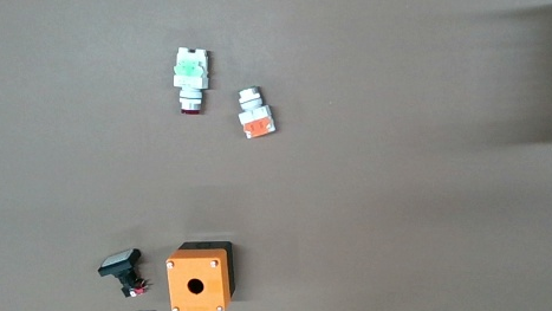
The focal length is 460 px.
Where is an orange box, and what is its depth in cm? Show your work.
Pixel: (199, 270)
Edges: (167, 279), (233, 276)
Span in pixels = √((233 − 167)² + (279 − 276)²) = 66 px
Physical span ≈ 8.6 cm
Depth = focal length × physical span ÷ span in pixels = 460 × 8.6 ÷ 66 = 59.9 cm
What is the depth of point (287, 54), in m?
0.60
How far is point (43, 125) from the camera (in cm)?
62.4
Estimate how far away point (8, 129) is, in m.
0.63
